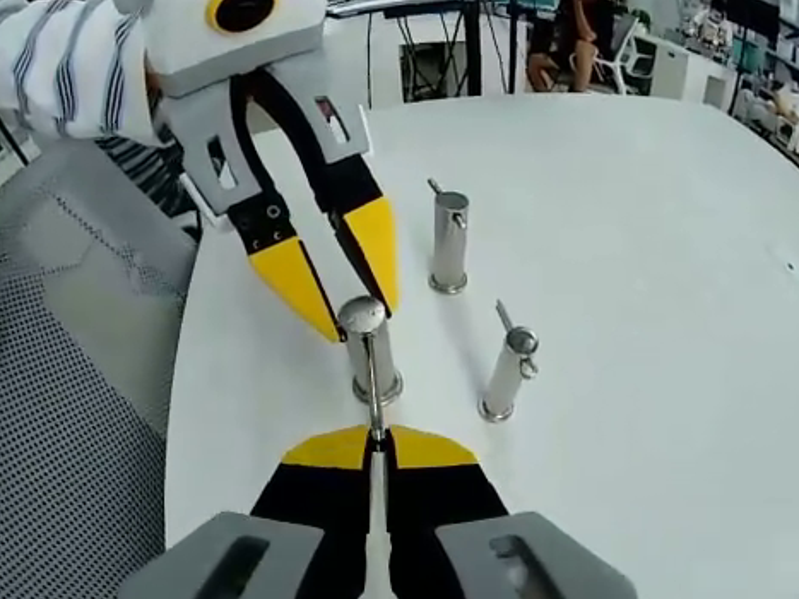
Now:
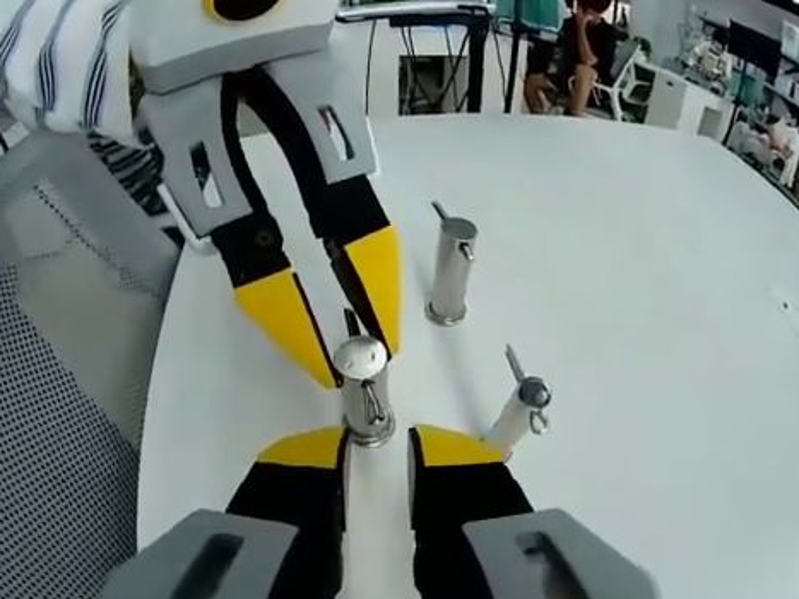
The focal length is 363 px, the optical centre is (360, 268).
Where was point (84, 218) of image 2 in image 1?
[104, 221]
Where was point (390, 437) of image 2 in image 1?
[397, 397]
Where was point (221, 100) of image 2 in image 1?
[230, 98]
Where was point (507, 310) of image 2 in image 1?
[507, 278]
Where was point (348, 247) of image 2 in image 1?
[346, 216]
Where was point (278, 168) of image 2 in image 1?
[285, 155]
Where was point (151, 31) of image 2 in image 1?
[164, 45]
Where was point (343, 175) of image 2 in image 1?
[340, 155]
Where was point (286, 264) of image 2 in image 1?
[293, 233]
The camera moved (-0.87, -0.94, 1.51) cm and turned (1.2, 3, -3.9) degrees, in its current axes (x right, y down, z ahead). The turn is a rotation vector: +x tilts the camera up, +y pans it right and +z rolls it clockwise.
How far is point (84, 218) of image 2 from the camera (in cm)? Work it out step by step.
In image 1: (104, 221)
Lens distortion: too large to triangulate
Estimated depth ≈ 20.8 cm
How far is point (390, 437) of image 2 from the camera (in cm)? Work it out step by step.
In image 1: (397, 397)
Lens distortion: too large to triangulate
Estimated depth ≈ 16.5 cm
